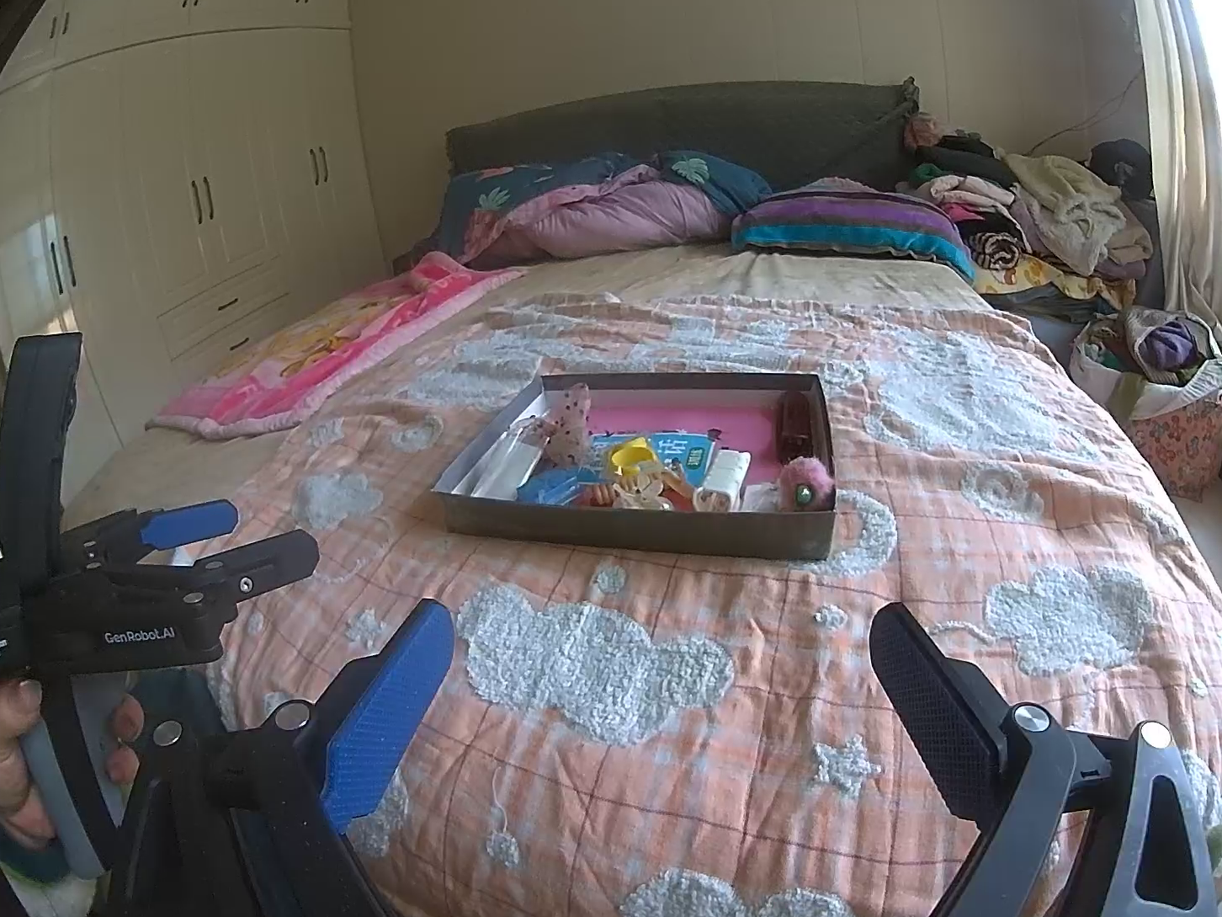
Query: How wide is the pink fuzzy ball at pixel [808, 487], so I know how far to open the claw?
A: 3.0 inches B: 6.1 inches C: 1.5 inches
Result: C
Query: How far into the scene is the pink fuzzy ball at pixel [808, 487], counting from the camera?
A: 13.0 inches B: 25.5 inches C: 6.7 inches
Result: A
